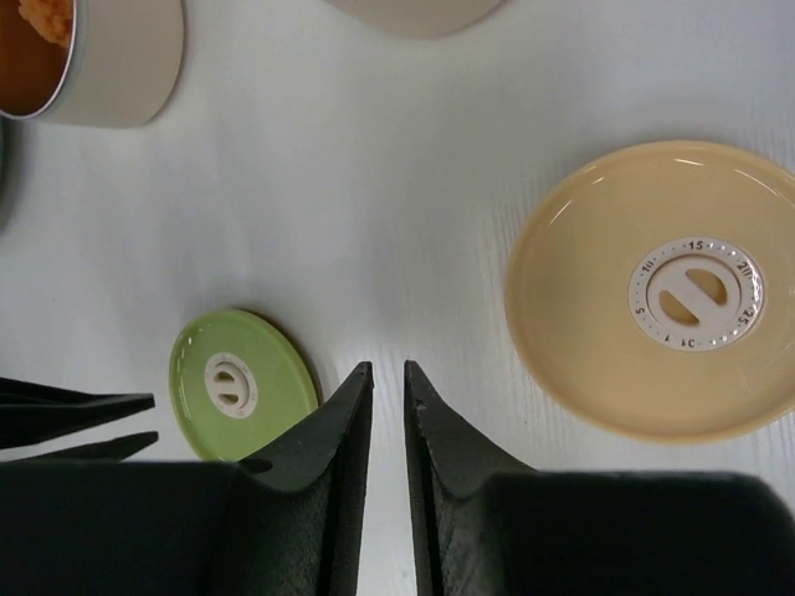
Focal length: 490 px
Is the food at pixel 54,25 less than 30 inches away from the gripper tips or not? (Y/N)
Y
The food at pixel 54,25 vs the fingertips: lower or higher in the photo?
higher
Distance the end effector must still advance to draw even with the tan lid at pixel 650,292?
1.6 inches
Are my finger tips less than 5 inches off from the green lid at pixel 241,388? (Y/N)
N
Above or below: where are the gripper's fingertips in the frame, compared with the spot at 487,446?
above
